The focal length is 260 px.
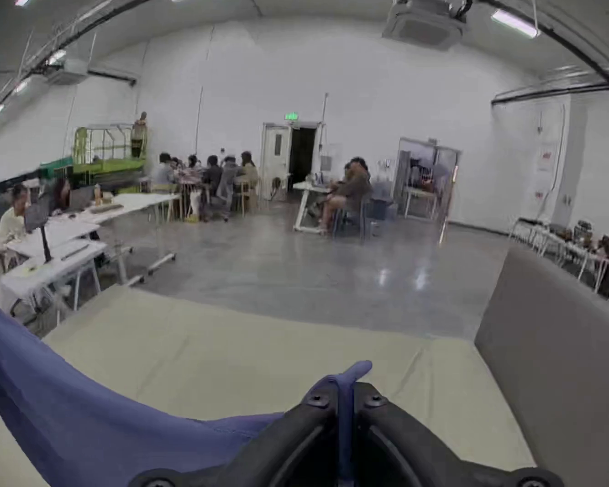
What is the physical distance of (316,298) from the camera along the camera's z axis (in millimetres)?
2273

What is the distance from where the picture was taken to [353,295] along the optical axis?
92.81 inches

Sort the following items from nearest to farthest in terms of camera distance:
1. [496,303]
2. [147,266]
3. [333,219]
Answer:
1. [496,303]
2. [147,266]
3. [333,219]

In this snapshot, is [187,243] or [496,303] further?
[187,243]

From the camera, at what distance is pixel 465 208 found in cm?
609.1

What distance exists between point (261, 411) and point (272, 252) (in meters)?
2.688

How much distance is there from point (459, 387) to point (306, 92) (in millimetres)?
6747

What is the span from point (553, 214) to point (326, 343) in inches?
280.73

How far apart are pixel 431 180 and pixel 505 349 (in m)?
6.402

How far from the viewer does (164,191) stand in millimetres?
4160

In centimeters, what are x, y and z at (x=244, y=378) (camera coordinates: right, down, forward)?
(-21.2, 43.5, 76.9)

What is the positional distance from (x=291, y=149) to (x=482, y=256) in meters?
5.098

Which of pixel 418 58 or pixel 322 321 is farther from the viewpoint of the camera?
pixel 418 58

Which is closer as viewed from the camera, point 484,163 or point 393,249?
point 393,249

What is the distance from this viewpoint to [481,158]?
560.9 centimetres

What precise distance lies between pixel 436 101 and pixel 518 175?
3138 millimetres

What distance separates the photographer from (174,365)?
0.784 m

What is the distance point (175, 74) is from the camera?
237.07 inches

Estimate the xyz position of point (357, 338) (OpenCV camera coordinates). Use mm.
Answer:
(215, 393, 1004)

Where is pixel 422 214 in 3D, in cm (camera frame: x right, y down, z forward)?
(314.8, -84.3, 646.5)

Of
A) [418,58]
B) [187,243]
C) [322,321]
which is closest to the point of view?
[322,321]

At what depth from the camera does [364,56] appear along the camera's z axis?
5.386 m

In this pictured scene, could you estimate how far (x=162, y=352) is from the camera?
2.753 ft
